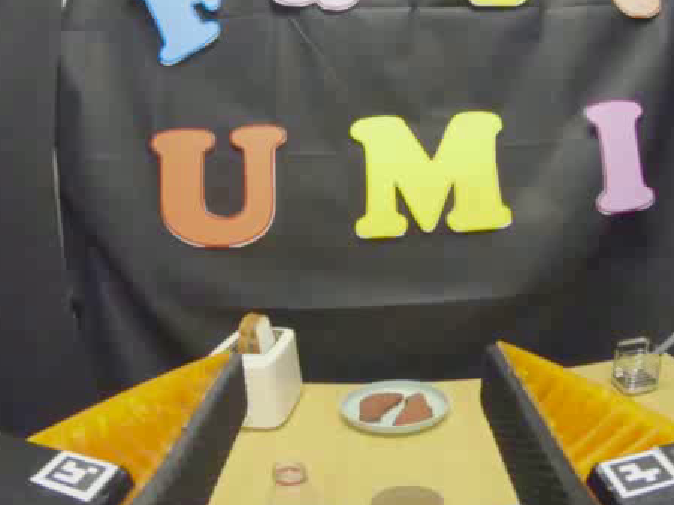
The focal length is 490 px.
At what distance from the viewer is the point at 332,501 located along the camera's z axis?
59.9 centimetres

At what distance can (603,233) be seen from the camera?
1.016m

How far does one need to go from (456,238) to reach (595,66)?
60.0 cm

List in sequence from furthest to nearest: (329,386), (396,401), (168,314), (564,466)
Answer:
(168,314) > (329,386) > (396,401) > (564,466)

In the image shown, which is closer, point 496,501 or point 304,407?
point 496,501

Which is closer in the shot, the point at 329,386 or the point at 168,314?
the point at 329,386

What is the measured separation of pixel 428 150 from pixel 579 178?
36.1 cm

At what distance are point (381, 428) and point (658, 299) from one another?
0.765 meters

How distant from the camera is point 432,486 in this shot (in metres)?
0.616

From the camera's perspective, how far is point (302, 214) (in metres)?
1.062

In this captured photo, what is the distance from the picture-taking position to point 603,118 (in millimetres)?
993

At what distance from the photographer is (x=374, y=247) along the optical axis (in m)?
1.055

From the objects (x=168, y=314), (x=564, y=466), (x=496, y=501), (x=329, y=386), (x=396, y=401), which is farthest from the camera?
(x=168, y=314)

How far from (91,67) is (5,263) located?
586 mm

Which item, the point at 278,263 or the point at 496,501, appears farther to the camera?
the point at 278,263

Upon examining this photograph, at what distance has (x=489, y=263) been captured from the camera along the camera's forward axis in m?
1.039

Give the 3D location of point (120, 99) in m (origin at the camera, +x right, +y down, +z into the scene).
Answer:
(-0.536, -0.405, 1.057)

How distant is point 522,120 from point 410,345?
2.083 feet

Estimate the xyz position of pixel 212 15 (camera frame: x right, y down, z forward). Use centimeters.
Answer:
(-31.8, -65.4, 104.6)

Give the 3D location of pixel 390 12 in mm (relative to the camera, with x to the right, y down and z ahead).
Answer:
(124, -643, 1019)

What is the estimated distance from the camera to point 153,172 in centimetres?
108.2

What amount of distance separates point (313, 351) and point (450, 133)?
0.633m

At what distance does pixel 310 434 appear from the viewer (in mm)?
793
